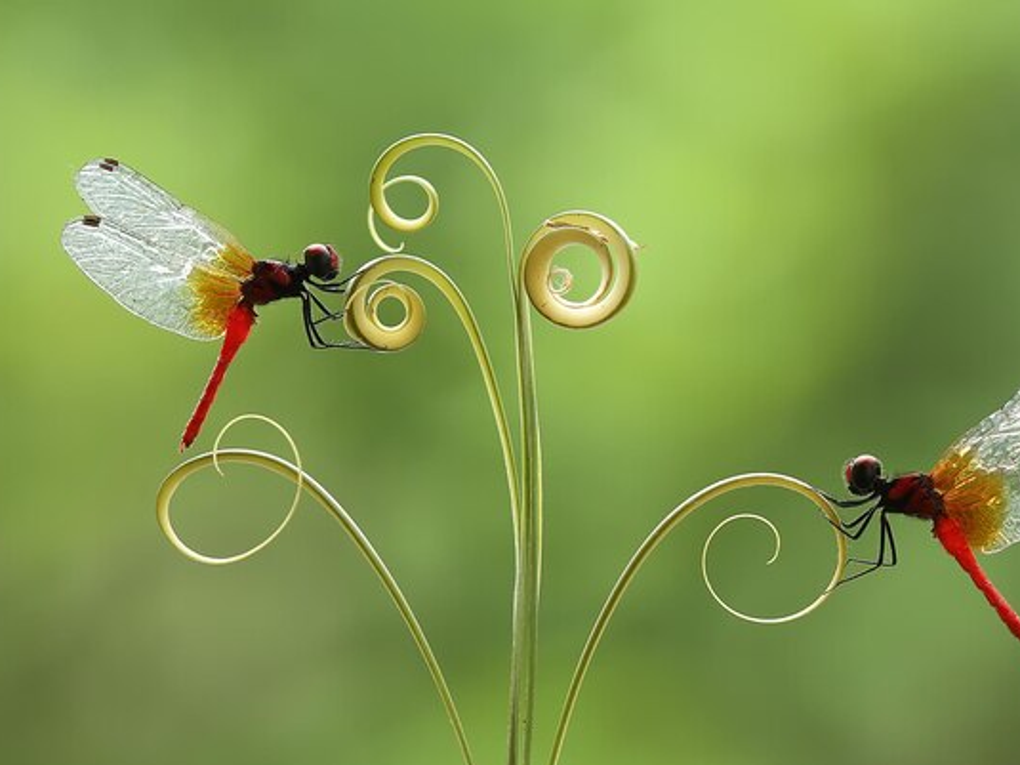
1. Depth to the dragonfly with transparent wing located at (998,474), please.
About 15.9 centimetres.
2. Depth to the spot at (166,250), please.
About 16.1 centimetres.
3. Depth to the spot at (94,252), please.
About 16.1 centimetres.
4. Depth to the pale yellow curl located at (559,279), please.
About 15.4 centimetres.
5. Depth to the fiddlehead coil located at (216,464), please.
About 14.6 centimetres.
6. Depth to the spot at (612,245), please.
About 14.7 centimetres.
